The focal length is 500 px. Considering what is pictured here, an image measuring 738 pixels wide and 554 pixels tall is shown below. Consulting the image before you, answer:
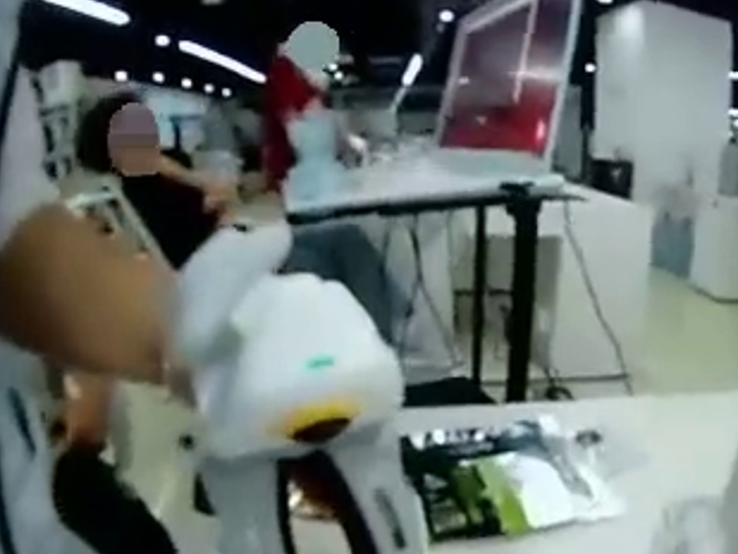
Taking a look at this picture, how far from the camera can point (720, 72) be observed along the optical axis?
3.321 m

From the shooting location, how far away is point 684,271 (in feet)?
10.761

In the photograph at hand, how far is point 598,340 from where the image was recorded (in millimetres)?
1958

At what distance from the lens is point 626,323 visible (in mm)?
1948

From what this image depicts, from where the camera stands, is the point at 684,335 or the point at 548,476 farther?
the point at 684,335

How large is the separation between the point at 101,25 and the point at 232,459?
5029mm

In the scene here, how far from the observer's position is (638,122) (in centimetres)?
356.0

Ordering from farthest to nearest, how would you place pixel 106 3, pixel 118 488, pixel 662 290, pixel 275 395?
pixel 106 3 > pixel 662 290 > pixel 118 488 > pixel 275 395

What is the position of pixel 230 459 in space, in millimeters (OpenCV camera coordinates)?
(-57, 71, 186)

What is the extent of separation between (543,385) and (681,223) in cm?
239.9

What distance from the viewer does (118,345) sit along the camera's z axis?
0.258 meters

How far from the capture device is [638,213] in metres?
1.827

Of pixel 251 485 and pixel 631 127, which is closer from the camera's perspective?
pixel 251 485

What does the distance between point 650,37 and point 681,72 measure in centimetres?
40.0

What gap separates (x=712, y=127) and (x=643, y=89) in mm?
714

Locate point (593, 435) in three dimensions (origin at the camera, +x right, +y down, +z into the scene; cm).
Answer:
(18.0, 12.4, 35.8)

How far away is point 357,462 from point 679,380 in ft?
7.162

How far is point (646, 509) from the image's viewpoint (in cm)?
27.1

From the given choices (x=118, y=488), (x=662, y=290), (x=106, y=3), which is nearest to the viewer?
(x=118, y=488)

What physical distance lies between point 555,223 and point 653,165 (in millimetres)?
2504

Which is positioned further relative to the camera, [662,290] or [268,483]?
[662,290]

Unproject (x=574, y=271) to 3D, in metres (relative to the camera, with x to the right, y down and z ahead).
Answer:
(0.811, -0.044, 1.881)

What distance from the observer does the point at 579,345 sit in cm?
196.3
